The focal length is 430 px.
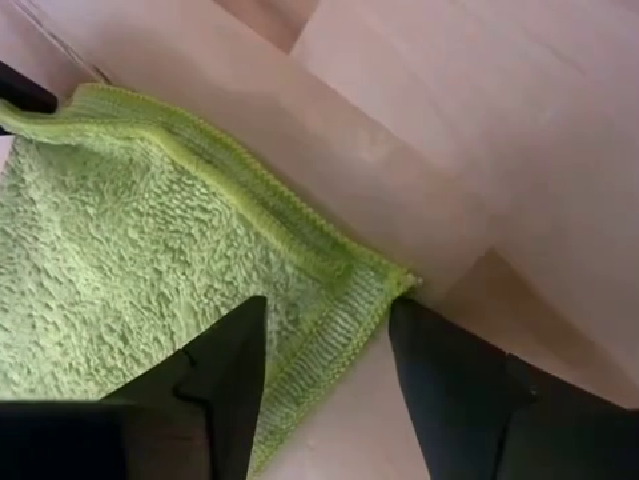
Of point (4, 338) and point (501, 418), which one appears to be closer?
point (501, 418)

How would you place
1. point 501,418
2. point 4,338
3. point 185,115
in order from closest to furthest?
point 501,418 < point 185,115 < point 4,338

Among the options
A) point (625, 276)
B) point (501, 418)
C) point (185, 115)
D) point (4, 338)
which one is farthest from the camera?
point (4, 338)

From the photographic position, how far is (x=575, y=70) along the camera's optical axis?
8.9 centimetres

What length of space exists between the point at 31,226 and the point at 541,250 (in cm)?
16.2

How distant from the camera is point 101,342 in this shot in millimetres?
143

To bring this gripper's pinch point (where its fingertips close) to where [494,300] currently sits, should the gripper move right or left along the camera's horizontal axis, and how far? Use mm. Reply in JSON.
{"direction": "right", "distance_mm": 35}

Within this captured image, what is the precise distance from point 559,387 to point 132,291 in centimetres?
12.0

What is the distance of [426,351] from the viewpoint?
0.280ft

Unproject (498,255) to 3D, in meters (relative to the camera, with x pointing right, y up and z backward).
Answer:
(0.040, -0.003, -0.098)

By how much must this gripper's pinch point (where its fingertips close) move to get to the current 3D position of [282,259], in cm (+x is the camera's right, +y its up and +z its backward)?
(-1.5, 1.5, -0.6)

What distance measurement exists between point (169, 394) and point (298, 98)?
0.08 m

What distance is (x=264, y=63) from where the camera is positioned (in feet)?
0.38

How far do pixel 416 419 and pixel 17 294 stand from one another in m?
0.15

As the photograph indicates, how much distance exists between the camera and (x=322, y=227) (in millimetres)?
111

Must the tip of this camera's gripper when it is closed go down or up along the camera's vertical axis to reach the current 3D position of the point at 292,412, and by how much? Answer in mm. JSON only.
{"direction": "down", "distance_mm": 28}

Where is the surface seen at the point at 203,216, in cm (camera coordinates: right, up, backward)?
(-3.4, 0.7, -12.3)

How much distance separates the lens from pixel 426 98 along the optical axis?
0.10 meters

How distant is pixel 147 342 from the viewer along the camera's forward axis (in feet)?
0.45

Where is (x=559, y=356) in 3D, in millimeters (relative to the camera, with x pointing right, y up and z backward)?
(52, -25, -96)

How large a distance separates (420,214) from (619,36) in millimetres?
51

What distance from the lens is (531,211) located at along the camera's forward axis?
0.10 m

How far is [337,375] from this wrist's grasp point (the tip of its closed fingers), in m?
0.02

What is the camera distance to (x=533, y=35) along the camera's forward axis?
0.09 meters

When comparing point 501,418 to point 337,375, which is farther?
point 337,375

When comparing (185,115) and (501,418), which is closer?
(501,418)

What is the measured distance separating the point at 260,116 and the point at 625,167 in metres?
0.08
